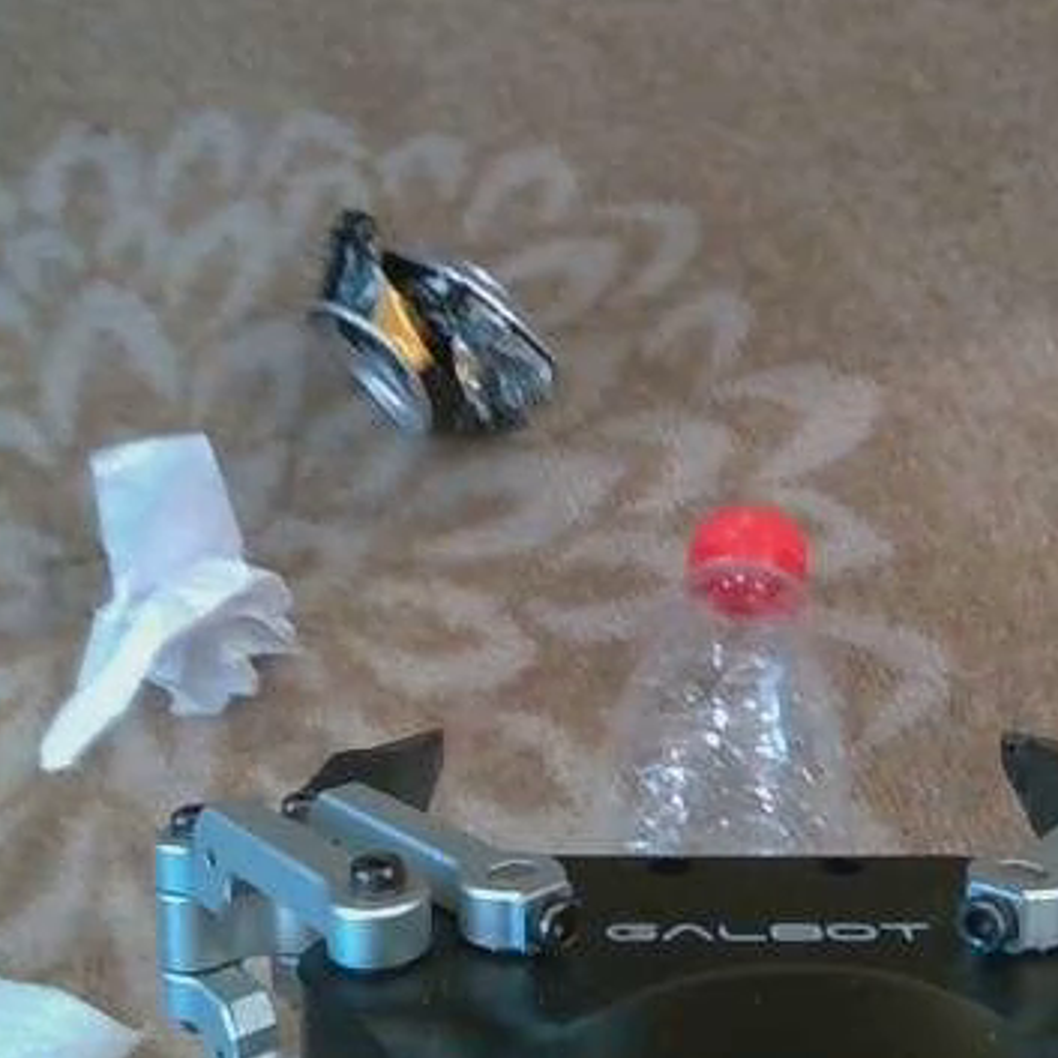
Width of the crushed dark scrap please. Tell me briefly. Roughly 72 mm.
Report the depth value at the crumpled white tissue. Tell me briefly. Somewhere near 298 mm.
